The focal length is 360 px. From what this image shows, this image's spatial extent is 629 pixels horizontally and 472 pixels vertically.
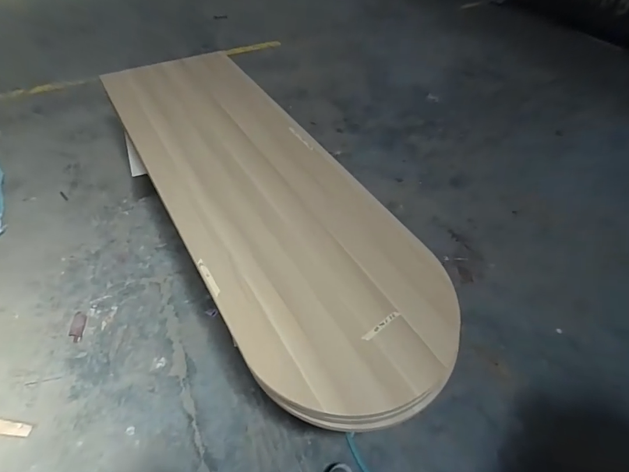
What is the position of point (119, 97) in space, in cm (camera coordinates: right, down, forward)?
(-114.5, -81.3, 213.6)

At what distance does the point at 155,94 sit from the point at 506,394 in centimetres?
240.3

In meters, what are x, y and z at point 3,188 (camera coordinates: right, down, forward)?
(-1.925, -0.294, 2.249)

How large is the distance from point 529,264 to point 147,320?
2.043 m

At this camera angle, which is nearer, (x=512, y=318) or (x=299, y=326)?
(x=299, y=326)

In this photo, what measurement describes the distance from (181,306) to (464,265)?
1.440 meters

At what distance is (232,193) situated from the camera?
1617 mm

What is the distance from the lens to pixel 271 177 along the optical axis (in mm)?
1714

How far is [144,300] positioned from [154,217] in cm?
54.8

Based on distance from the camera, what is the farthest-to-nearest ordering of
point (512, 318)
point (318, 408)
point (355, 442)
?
point (512, 318), point (355, 442), point (318, 408)

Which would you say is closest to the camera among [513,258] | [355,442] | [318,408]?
[318,408]

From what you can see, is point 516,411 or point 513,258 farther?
point 513,258

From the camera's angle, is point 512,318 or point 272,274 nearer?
point 272,274

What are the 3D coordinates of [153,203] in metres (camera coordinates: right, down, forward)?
(-0.965, -0.197, 2.179)

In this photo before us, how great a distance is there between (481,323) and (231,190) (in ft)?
4.352

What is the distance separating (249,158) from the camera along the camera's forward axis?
5.897 feet

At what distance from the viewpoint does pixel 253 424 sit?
1.383 m

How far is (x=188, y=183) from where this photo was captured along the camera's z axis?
1619 millimetres

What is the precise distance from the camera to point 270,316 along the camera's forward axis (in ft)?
3.993

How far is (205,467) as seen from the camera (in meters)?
1.303

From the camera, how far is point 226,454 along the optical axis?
132.7 centimetres

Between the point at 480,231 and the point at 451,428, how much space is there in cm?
124.2

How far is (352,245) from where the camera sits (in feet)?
4.911
